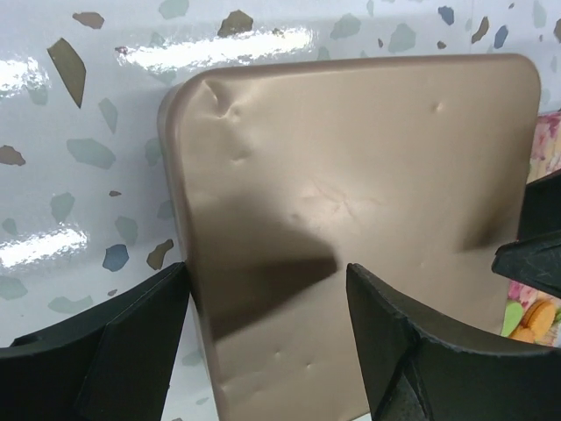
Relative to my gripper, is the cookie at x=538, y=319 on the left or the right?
right
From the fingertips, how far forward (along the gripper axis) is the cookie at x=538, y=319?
7.9 centimetres
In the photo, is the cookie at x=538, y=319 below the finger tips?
yes
